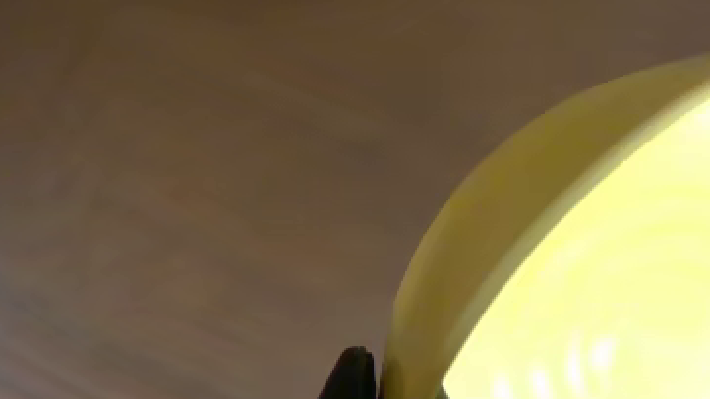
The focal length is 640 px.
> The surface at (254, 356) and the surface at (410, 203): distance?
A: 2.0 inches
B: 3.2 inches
B
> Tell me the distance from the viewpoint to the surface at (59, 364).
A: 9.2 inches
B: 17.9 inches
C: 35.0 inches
A
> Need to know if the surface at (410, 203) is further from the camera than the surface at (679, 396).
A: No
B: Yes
B
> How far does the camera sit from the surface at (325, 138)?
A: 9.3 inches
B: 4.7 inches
A
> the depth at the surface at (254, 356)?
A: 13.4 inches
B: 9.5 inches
B
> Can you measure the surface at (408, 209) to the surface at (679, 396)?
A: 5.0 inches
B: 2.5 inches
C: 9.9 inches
A
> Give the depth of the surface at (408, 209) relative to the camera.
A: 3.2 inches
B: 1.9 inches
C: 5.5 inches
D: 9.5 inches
D
